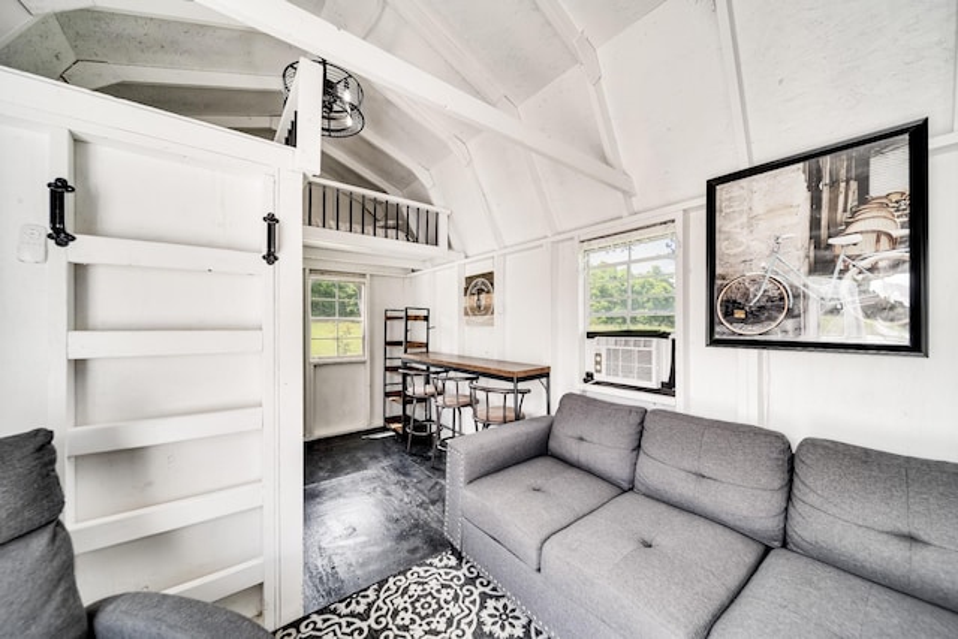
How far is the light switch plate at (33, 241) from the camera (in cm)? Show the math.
Opposite edges: (32, 223), (32, 263)
True size ≈ 13.6 cm
Size in the image = 263 - 223 = 40 px
Focal length ≈ 350 px
Depth = focal length × true size / size in the image = 350 × 13.6 / 40 = 119.0 cm
